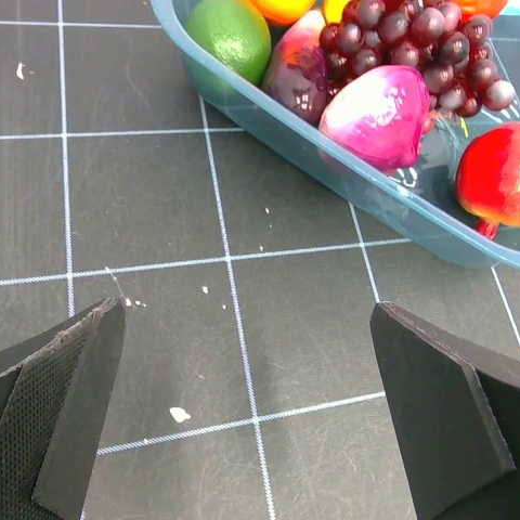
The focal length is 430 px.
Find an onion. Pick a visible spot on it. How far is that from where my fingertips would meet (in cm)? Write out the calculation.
Where the fingertips would meet: at (248, 314), depth ~ 14.9 cm
Onion: at (378, 114), depth ~ 25.5 cm
Ahead = object depth - fingertip depth = 25.5 - 14.9 = 10.6 cm
Right of the fingertips ~ 7.6 cm
Down from the fingertips ~ -10.7 cm
Straight-line distance = sqrt(ahead**2 + right**2 + down**2) = sqrt(10.6**2 + 7.6**2 + (-10.7)**2) = 16.9 cm
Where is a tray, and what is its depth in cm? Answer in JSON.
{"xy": [436, 222], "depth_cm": 25.5}
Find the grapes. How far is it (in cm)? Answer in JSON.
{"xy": [415, 51], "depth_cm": 28.1}
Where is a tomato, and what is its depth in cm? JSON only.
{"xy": [512, 173], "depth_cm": 29.5}
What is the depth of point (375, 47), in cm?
29.5
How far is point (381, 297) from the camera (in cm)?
31.1
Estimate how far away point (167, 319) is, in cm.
27.4
